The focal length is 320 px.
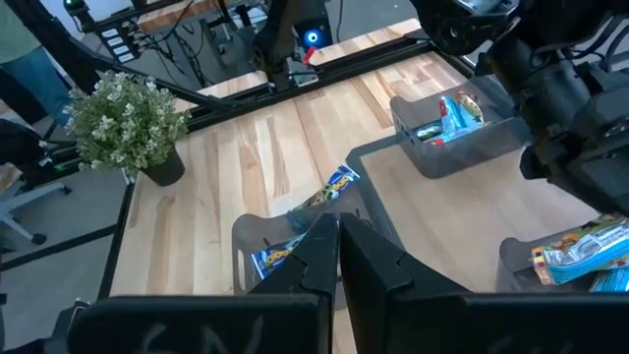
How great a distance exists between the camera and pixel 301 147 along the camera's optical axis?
0.62 metres

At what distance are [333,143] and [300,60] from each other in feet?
0.91

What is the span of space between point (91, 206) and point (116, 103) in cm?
183.9

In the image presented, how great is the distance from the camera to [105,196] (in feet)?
6.57

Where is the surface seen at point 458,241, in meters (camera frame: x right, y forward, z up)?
(0.195, 0.424, -0.090)

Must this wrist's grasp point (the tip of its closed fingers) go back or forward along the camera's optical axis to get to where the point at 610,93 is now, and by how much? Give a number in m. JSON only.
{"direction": "forward", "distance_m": 0.109}

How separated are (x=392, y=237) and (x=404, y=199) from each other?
0.07m

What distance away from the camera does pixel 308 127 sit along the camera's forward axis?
0.66 m

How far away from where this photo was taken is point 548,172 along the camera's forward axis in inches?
12.67

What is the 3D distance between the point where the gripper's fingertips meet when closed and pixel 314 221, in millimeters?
383

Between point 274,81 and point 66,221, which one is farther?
point 66,221

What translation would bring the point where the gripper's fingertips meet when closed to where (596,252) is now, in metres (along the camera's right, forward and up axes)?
(0.232, 0.161, -0.048)

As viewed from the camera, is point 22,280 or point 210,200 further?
point 22,280

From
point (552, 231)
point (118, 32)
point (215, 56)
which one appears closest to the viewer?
point (552, 231)

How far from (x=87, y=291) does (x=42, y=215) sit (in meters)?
0.85

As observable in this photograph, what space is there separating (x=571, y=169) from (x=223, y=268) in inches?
17.23

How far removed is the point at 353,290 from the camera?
8.6 cm

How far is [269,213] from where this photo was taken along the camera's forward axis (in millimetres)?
532

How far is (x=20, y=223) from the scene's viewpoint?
190.9cm

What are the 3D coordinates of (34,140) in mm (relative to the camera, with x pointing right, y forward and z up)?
(-625, 714, 76)

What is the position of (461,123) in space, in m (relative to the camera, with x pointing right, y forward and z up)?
(0.241, 0.514, 0.081)

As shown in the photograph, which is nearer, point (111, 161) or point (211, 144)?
point (111, 161)

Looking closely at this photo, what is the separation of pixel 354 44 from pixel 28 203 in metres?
2.46

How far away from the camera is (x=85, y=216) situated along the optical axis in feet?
6.26

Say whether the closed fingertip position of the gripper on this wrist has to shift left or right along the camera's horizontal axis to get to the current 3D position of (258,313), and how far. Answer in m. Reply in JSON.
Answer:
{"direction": "left", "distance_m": 0.016}

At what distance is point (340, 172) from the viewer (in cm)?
53.3

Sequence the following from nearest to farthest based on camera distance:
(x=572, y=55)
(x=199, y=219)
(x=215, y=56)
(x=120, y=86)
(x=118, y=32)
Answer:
(x=572, y=55) < (x=120, y=86) < (x=199, y=219) < (x=118, y=32) < (x=215, y=56)
